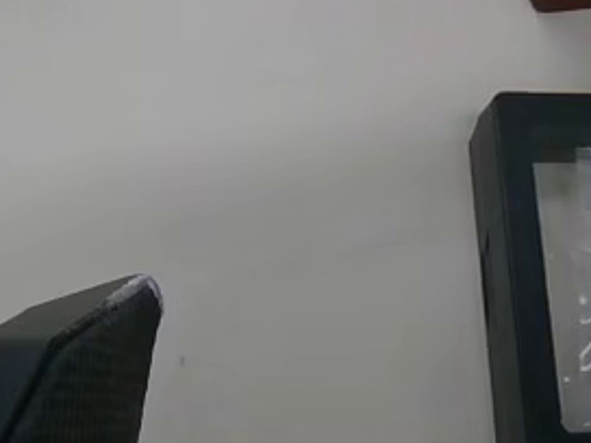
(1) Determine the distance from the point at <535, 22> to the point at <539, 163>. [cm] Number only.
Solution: 3.4
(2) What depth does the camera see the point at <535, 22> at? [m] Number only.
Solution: 0.173
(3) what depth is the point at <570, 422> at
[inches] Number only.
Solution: 5.7
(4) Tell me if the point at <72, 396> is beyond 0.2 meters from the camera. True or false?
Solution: false
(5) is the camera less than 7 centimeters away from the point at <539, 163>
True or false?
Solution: false
